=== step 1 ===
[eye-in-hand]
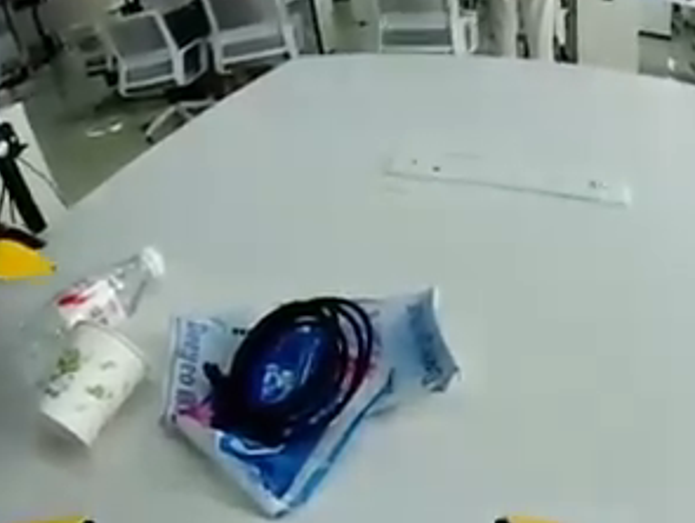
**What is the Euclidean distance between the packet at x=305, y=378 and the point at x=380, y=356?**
0.057 metres

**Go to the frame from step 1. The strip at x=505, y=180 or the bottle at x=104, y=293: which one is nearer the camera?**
the bottle

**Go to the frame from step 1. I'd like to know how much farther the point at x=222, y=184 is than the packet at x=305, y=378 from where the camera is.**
0.322 metres

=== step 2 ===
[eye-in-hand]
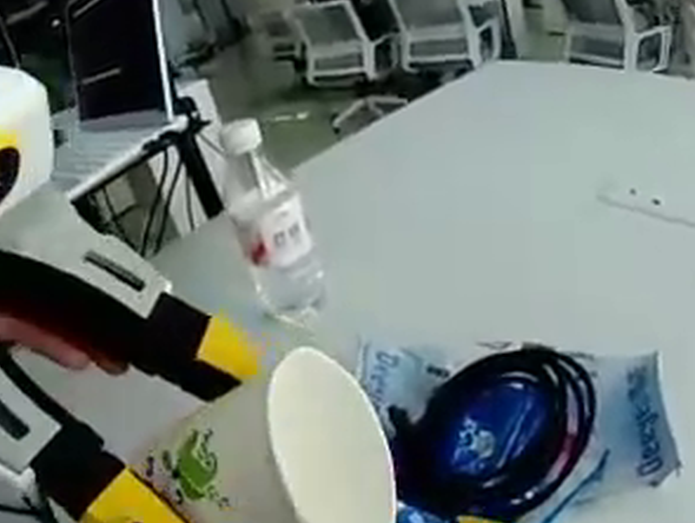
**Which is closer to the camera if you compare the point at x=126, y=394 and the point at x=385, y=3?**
the point at x=126, y=394

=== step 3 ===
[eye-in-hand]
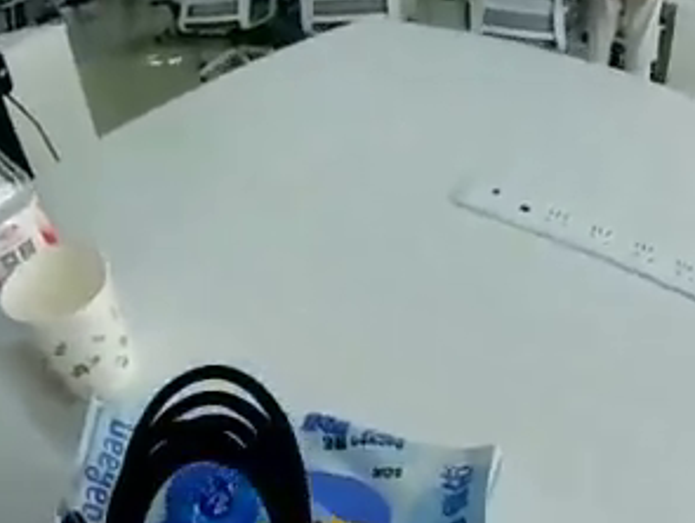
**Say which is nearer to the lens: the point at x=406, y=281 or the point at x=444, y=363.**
the point at x=444, y=363

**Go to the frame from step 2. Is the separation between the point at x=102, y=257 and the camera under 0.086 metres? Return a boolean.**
false

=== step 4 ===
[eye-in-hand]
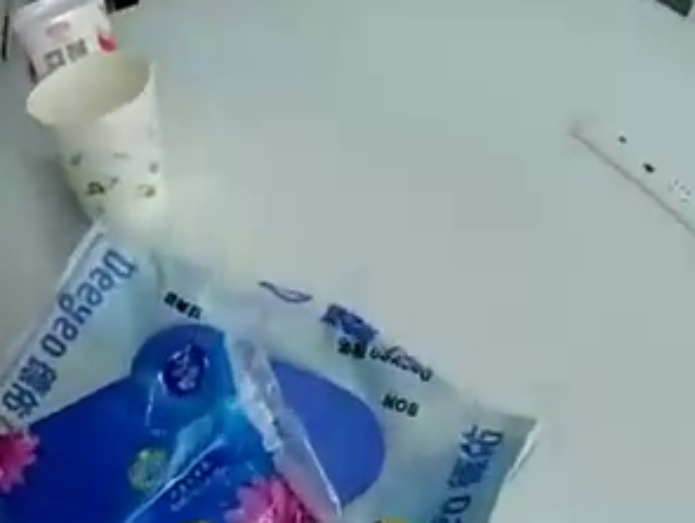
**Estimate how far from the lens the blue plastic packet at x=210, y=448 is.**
0.137 metres

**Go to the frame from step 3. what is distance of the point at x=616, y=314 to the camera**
0.320 metres

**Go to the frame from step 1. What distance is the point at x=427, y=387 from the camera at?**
0.317 metres

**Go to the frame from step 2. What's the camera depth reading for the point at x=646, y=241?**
0.411 metres

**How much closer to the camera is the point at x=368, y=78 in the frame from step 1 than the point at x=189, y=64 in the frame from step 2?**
4.260 metres

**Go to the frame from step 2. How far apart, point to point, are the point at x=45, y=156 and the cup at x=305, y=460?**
0.122 metres

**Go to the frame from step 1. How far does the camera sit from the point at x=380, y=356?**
0.343 metres

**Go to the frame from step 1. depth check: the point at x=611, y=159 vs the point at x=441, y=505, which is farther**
the point at x=611, y=159

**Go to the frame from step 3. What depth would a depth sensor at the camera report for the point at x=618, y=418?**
0.256 metres

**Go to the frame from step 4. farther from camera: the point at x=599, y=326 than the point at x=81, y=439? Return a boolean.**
true

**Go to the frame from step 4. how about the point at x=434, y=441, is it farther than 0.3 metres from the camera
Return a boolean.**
false

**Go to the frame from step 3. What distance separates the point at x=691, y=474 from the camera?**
0.221 metres

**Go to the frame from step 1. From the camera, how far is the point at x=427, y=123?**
0.717 metres

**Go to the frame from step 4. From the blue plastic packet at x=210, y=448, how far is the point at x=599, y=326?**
0.194 metres

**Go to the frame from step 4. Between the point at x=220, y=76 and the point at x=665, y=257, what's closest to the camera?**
the point at x=665, y=257

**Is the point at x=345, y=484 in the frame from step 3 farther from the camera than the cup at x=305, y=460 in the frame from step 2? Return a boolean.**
true

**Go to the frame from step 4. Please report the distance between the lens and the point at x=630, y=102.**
0.388 metres

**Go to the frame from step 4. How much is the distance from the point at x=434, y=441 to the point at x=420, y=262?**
0.097 metres

